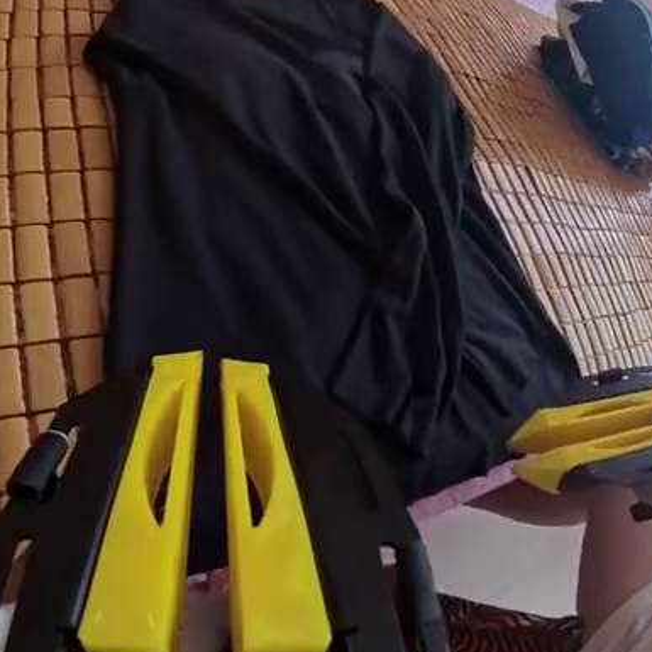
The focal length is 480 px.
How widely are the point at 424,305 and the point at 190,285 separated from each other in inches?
7.29

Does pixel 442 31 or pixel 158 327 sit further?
pixel 442 31

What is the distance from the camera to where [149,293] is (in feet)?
0.900

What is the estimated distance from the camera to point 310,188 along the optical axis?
0.354 m

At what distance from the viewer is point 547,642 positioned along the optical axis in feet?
1.280

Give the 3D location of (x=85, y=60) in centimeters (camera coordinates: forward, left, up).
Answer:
(32.4, 18.5, 22.4)

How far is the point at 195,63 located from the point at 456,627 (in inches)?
23.94

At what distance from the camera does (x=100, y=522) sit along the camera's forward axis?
0.068 m

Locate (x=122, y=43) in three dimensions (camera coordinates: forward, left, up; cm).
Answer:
(31.8, 14.9, 22.8)

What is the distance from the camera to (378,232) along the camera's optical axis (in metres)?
0.378

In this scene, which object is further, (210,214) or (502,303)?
(502,303)

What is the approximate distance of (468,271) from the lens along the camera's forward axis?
42.9 cm

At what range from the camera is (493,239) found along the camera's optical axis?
1.488ft

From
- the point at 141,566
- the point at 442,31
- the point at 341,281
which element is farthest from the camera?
the point at 442,31

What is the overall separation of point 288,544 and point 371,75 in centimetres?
48.1

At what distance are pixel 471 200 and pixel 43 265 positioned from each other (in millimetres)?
394

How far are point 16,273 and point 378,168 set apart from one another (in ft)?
0.974

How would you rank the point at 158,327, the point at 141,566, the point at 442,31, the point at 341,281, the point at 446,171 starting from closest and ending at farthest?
the point at 141,566, the point at 158,327, the point at 341,281, the point at 446,171, the point at 442,31

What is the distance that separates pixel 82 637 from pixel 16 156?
317mm

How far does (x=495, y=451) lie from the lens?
1.231 ft

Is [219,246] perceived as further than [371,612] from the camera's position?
Yes

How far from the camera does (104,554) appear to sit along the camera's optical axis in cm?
6.4

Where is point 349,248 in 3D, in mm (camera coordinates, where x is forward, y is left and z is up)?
(363, -19, 59)
